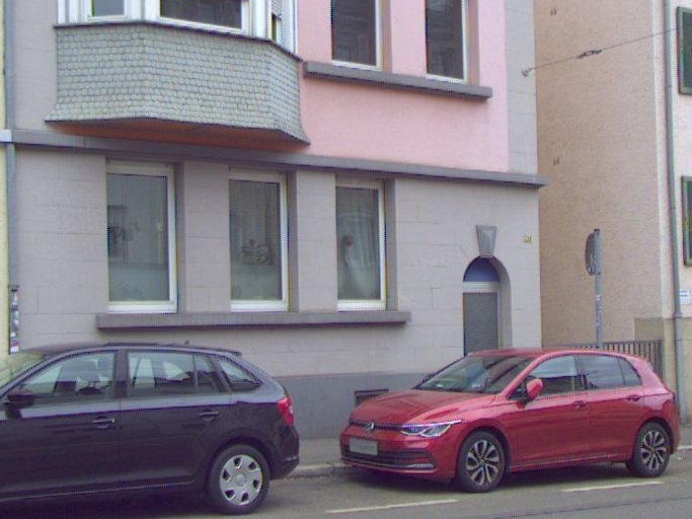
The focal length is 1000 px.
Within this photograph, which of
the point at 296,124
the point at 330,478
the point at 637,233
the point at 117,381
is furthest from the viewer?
the point at 637,233

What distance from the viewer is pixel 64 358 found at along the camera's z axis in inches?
358

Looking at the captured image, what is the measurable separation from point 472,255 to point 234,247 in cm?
399

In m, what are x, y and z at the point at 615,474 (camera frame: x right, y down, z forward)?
(2.80, 2.17, 10.56)

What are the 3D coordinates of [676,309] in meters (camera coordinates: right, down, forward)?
(5.80, 0.86, 18.12)

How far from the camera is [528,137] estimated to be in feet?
53.3

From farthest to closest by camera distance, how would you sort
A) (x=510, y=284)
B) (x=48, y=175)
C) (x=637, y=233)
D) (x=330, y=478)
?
(x=637, y=233) > (x=510, y=284) > (x=48, y=175) > (x=330, y=478)

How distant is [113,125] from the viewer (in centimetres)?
1205

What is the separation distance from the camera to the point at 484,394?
10421mm

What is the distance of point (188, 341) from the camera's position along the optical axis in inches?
504

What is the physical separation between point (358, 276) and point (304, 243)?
56.8 inches

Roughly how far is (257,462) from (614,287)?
37.3 feet

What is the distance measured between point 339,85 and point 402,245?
2.39 metres

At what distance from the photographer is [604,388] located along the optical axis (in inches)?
447

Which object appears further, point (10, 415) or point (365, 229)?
point (365, 229)

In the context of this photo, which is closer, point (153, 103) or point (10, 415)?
point (10, 415)

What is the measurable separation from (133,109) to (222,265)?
221 centimetres

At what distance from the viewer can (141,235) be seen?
13.0m

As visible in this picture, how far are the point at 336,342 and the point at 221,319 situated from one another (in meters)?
1.86

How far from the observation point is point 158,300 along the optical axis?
12.2 meters

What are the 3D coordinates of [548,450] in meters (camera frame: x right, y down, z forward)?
(2.17, 1.99, 10.88)

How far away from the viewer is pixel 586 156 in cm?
1919

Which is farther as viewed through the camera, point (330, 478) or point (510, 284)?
point (510, 284)
